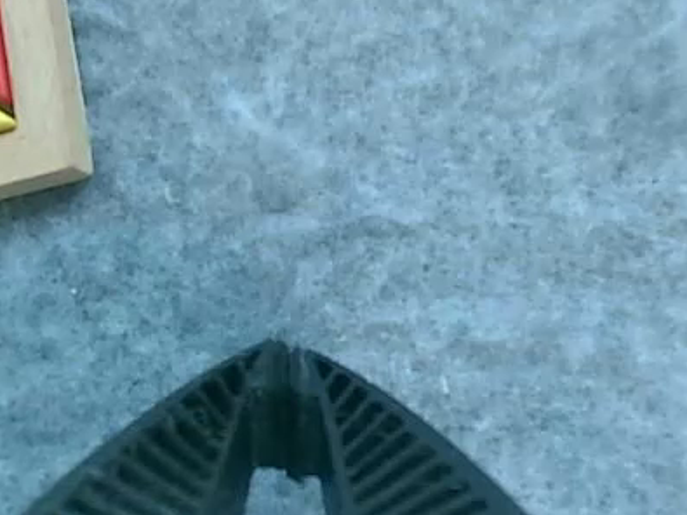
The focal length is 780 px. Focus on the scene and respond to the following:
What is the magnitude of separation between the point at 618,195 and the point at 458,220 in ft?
0.09

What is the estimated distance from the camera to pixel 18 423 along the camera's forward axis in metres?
0.14

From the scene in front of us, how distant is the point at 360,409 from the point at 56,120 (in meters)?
0.07

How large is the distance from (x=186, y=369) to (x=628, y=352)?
2.94 inches

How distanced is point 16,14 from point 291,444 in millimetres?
90

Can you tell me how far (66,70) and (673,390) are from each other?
118mm

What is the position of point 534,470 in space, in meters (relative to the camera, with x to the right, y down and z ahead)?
(0.031, 0.034, 0.130)

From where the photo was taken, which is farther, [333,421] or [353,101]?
[353,101]

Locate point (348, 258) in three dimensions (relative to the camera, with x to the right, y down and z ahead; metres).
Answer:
(0.001, 0.000, 0.136)

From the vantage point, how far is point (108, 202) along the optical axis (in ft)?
0.47

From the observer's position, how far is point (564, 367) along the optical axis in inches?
5.14

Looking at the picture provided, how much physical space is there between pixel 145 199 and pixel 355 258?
0.132 ft

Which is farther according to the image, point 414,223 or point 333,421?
point 414,223

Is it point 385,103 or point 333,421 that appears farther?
point 385,103

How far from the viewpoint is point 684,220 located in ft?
0.43

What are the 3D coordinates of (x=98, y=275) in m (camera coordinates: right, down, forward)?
(-0.044, 0.003, 0.142)

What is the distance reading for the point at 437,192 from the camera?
135 mm

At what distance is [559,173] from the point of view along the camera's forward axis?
13.3 centimetres

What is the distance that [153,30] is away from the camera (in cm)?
14.5

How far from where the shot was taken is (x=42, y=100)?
137 millimetres

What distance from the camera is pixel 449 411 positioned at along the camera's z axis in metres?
0.13
